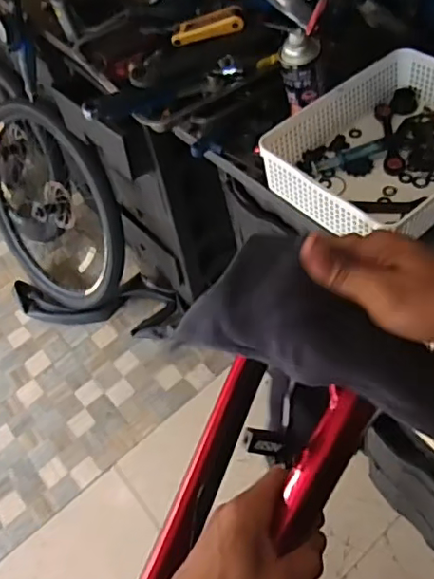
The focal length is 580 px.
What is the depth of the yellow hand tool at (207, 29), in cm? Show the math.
Opposite edges: (170, 39), (243, 18)
True size across the line of sight ≈ 13.1 cm
Size in the image = sqrt((243 - 170)^2 + (39 - 18)^2) = 76 px
Depth = focal length * true size / size in the image = 580 * 13.1 / 76 = 100.0 cm
